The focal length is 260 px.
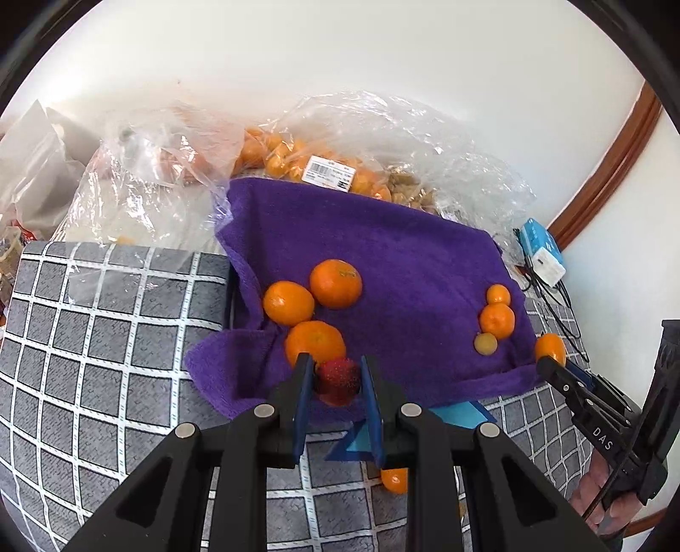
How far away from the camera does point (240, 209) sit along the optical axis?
196 mm

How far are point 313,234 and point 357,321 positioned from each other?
0.322 ft

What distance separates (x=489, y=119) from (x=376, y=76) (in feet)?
0.69

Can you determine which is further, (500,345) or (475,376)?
(500,345)

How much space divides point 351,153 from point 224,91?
0.21 metres

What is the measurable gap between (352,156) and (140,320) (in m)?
0.30

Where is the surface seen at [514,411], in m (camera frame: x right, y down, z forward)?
(0.198, 0.129, 0.219)

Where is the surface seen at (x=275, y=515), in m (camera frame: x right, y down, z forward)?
(-0.038, 0.139, 0.118)

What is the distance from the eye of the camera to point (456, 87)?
272 millimetres

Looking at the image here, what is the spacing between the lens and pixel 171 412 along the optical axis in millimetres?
131

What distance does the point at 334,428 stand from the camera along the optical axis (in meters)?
0.17

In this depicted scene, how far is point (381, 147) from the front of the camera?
0.31 meters

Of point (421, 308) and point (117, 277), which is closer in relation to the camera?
point (117, 277)

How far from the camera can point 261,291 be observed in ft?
0.59

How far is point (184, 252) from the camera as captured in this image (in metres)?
0.19

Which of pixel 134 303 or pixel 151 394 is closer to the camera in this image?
pixel 151 394

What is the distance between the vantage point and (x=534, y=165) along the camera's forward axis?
0.38 metres
